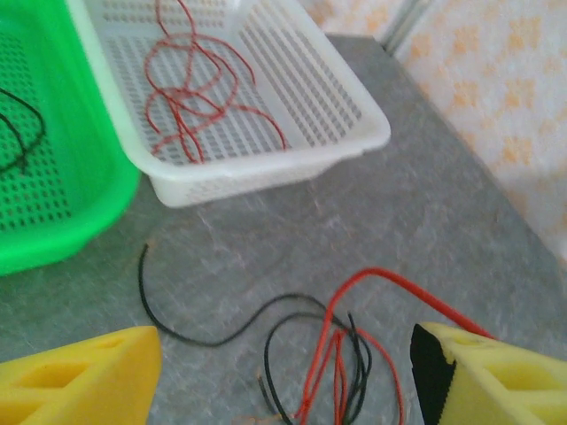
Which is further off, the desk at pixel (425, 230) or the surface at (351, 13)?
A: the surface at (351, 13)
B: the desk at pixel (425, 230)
A
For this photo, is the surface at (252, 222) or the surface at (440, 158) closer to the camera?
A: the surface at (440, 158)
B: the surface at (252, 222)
B
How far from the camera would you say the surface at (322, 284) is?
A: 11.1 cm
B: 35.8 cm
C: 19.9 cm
B
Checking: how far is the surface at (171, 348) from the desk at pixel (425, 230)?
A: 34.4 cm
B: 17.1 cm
A
